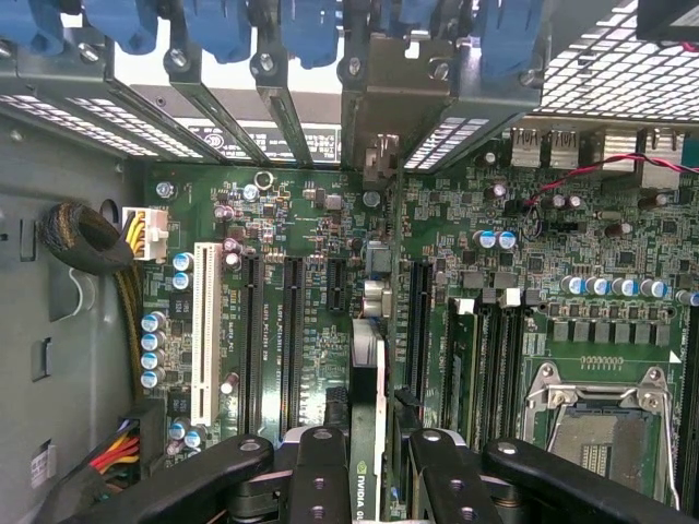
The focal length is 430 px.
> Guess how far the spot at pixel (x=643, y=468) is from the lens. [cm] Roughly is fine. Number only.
22
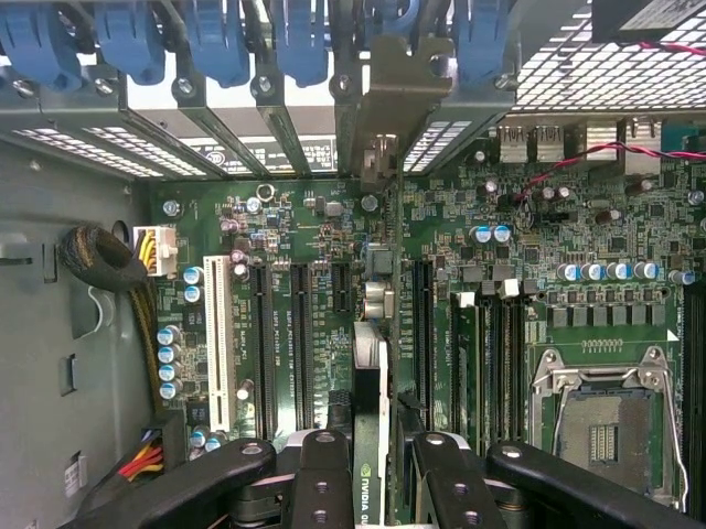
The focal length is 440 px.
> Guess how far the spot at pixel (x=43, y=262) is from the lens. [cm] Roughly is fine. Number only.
15
